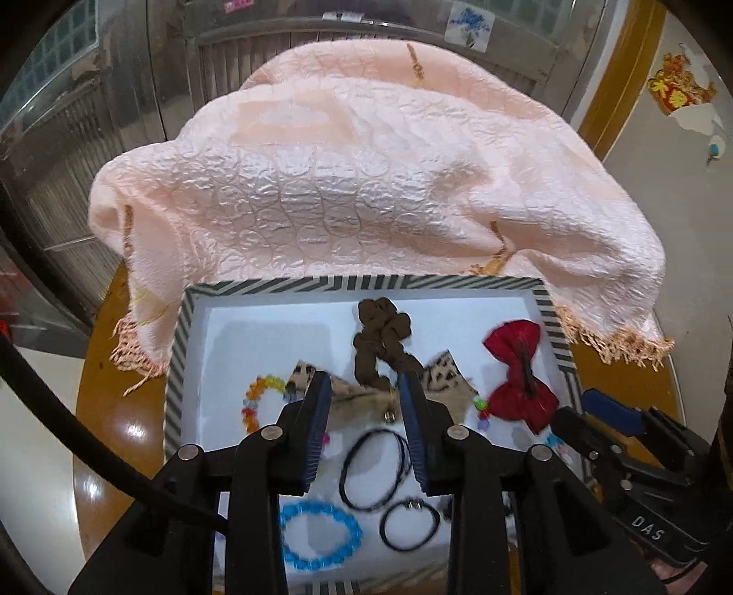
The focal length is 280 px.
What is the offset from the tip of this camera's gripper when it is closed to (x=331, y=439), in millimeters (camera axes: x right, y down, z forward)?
(-25, 61, 57)

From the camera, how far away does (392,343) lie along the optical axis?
21.0 cm

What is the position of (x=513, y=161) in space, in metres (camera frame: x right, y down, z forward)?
(0.164, -0.163, 0.254)

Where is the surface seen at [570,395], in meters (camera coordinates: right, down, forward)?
(0.193, 0.084, 0.207)

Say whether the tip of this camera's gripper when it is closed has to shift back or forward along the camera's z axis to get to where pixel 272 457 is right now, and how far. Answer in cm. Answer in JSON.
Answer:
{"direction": "back", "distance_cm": 6.1}

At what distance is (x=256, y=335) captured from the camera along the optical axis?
0.709 ft

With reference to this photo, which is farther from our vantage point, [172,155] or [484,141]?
[484,141]

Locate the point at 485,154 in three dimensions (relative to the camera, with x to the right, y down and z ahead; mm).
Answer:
(131, -169, 259)

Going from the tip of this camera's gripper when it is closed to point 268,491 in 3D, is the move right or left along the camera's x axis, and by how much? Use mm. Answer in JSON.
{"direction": "left", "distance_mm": 24}

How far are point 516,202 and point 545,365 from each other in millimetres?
166

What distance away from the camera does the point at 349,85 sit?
0.795ft

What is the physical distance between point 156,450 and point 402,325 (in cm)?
23.2

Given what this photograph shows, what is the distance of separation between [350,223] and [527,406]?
21.8 centimetres

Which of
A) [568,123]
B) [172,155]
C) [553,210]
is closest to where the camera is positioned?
[172,155]

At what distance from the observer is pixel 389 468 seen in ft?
0.60

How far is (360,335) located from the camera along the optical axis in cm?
21.5

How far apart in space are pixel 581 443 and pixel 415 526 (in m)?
0.13

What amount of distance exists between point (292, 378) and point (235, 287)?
0.08 meters

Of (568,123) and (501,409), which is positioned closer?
(501,409)

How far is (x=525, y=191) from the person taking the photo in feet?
0.77

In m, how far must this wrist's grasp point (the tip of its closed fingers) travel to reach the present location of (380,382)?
0.07

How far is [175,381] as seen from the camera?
0.16 m

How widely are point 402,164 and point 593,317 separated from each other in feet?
0.98

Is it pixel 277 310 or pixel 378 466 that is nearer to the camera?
pixel 378 466

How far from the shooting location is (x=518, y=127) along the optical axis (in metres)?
0.26

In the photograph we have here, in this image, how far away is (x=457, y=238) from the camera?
0.24 meters

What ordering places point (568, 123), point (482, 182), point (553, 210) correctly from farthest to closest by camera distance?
point (568, 123)
point (482, 182)
point (553, 210)
